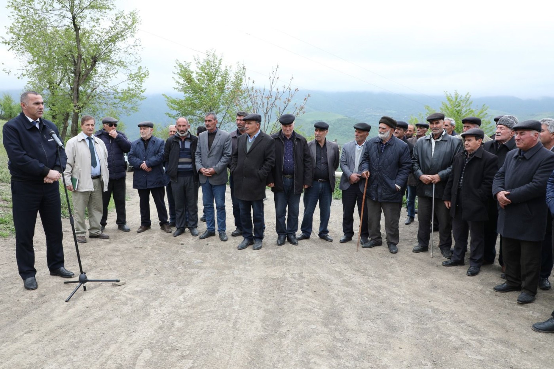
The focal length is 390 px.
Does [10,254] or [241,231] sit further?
[241,231]

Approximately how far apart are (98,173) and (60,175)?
6.93ft

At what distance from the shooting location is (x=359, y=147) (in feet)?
23.0

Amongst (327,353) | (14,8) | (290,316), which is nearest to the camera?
(327,353)

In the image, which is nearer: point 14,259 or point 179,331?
point 179,331

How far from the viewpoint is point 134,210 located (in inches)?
397

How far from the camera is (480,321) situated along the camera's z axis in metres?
4.03

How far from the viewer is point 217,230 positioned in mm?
7750

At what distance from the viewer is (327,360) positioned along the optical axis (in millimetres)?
3236

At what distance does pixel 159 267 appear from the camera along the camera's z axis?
18.4ft

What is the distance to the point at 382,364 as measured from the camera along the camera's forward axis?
3.22 meters

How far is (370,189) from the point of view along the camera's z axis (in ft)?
21.8

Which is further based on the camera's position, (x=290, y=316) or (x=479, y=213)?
(x=479, y=213)

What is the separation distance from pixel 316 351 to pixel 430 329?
1243mm

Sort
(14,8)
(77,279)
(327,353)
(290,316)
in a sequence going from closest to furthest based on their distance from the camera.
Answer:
(327,353) → (290,316) → (77,279) → (14,8)

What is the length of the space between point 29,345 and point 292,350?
7.50 feet

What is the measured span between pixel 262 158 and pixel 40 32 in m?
24.1

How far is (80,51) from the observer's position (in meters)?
25.6

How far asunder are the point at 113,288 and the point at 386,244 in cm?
450

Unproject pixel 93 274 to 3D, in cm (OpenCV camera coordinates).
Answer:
(-244, 120, 522)

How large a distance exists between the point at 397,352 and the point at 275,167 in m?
3.77

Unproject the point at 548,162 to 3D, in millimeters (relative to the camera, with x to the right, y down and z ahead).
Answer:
(3069, -253, 4426)

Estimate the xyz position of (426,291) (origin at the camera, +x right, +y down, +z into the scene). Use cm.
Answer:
(185, 132, 485)
